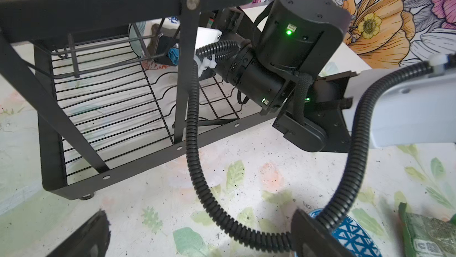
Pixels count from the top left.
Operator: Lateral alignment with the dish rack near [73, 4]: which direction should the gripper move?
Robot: left
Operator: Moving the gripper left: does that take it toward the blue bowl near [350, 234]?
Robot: No.
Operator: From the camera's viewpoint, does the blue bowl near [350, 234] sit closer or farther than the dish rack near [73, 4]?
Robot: farther
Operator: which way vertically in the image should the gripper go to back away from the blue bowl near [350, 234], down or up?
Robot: up
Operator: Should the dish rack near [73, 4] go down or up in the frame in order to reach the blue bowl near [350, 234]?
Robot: down
